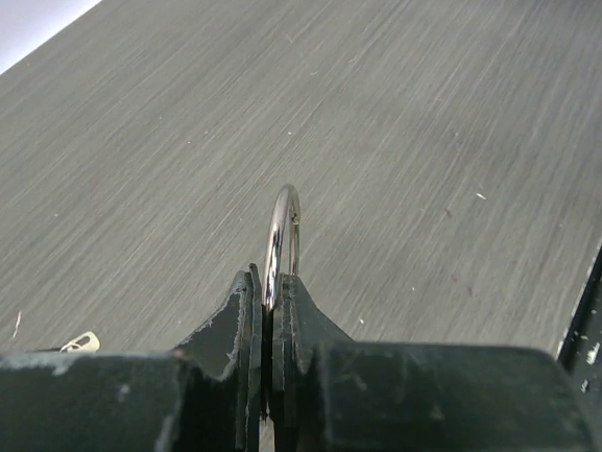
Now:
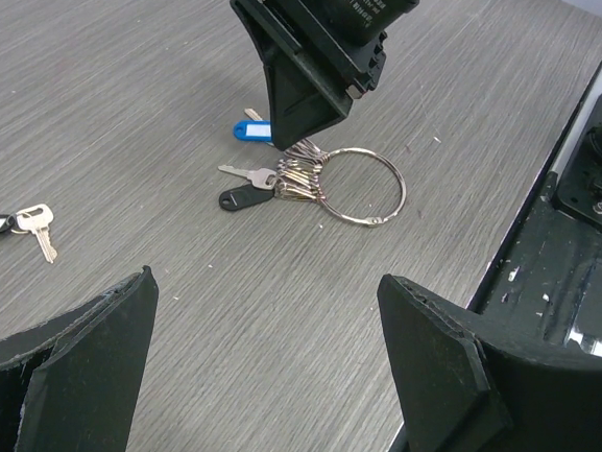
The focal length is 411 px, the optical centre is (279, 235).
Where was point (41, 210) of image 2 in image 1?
[88, 338]
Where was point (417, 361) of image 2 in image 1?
on the gripper
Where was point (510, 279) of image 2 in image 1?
[590, 361]
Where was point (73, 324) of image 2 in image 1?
on the gripper
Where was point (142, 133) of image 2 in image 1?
[173, 239]
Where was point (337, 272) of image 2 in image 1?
hidden
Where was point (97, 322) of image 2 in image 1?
on the gripper
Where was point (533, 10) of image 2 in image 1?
[579, 13]
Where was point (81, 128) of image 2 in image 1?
[118, 244]
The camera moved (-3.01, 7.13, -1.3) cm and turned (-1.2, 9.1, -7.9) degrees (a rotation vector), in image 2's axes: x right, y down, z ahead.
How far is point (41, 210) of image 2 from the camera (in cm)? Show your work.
Same point in image 1: (88, 338)
Lens distortion: small
Without the rotation = (88, 338) rotated by (1.2, -9.1, 7.9) degrees = (-11, 304)
Parallax in y = 304 - 210 = 94 px
Pixels from centre = 304 - 235 = 69 px
Depth = (focal length * move down - pixels from centre * move ahead) / parallax = (411 * 7.13 - 69 * (-1.3)) / 94 = (2930.43 - (-89.7)) / 94 = 3020.13 / 94 = 32.1 cm
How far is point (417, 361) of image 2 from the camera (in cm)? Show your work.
Same point in image 1: it moves with the camera, so can't triangulate
Depth: about 11.1 cm
